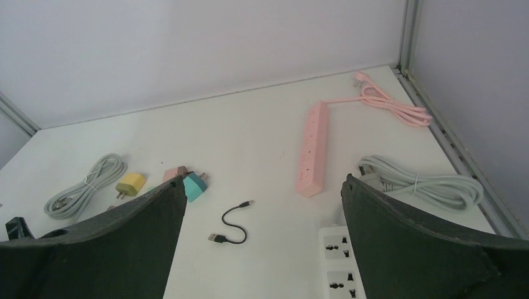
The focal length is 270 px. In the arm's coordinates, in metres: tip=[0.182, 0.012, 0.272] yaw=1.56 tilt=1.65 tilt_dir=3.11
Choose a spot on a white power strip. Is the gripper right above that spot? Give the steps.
White power strip: pixel (340, 273)
Going straight down, the gripper lands: below the image
Offset right in the image ≈ 0.042 m
Offset up in the image ≈ 0.028 m
Image right, in the arm's axes = (cos(yaw), sin(yaw)) = (cos(1.56), sin(1.56)) = (0.011, 1.000)
Image up, in the arm's axes = (-sin(yaw), cos(yaw)) = (-1.000, 0.011)
Move = offset right * image right + offset up * image up = 0.042 * (0.011, 1.000) + 0.028 * (-1.000, 0.011) = (-0.028, 0.042) m
Target = tip + move = (0.182, 0.012) + (-0.028, 0.042) = (0.154, 0.054) m
Distance to move = sqrt((-0.028)^2 + 0.042^2) = 0.050 m
Lined up (within 0.02 m)? 0.050 >= 0.02, so no
